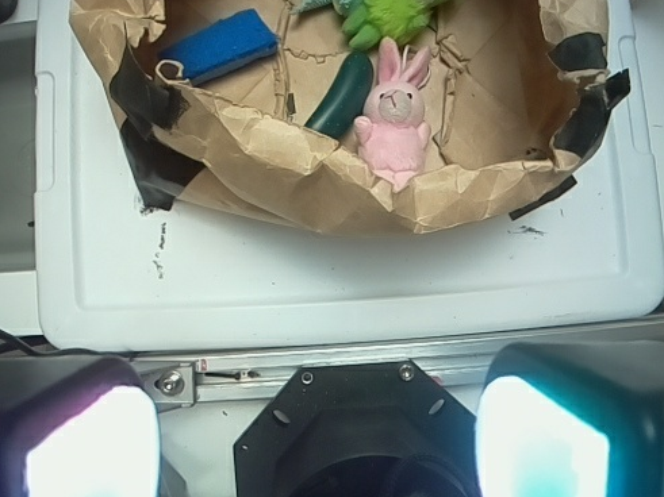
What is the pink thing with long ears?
A plush bunny
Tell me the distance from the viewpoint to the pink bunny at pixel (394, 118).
25.9 centimetres
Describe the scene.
A crumpled brown paper bag with black tape on it sits on a white plastic surface, holding a few items including a pink plush rabbit, a dark green curved object, a blue block and something fuzzy and bright green. Dark gripper parts with two brightly lit areas are at the bottom of the view.
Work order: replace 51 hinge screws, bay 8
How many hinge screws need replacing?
51 screws
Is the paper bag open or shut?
Open
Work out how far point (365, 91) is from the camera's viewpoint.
27.5 centimetres
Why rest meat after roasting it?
Resting lets the juices settle so less runs out when the meat is cut.
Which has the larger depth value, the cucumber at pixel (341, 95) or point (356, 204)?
The cucumber at pixel (341, 95)
